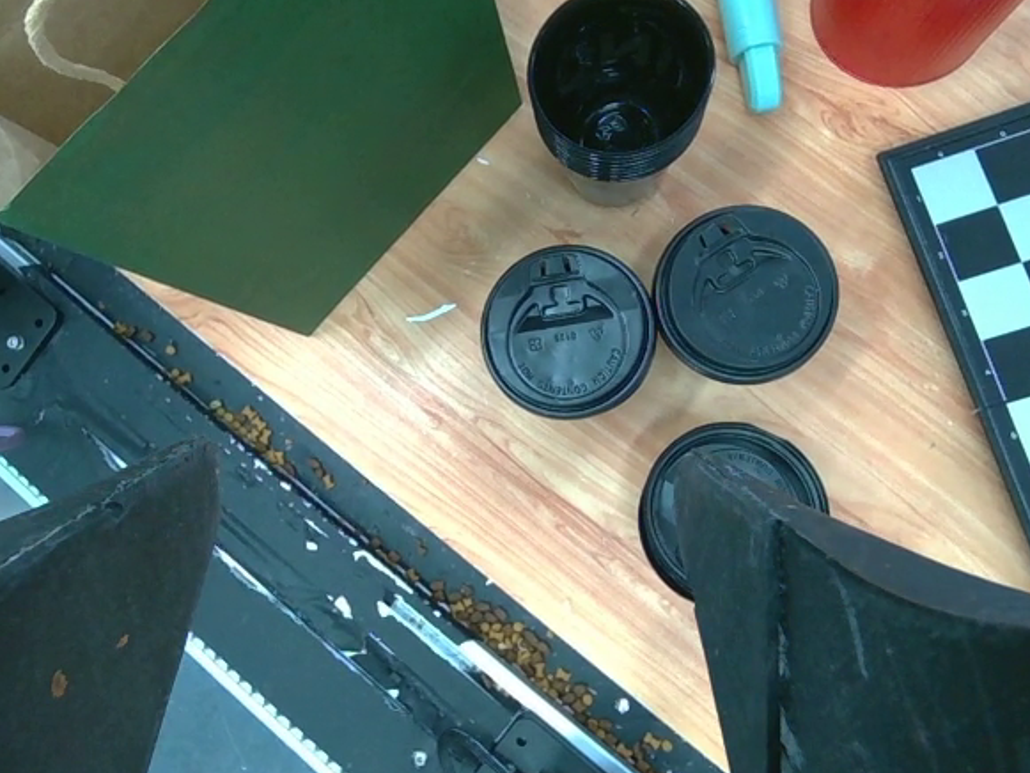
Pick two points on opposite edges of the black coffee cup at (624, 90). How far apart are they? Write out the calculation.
Real size ≈ 9.3 cm
Endpoints: (543, 25), (689, 142)
Size in pixels = √((689 - 543)² + (142 - 25)²) = 187 px
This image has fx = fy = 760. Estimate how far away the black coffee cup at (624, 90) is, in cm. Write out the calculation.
Distance from the camera = focal length · real size / size in pixels = 760 · 9.3 / 187 = 37.8 cm
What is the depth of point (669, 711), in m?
0.454
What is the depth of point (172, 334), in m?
0.545
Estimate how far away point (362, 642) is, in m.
0.487
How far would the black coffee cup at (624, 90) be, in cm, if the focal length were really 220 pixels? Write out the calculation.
Distance from the camera = focal length · real size / size in pixels = 220 · 9.3 / 187 = 10.9 cm
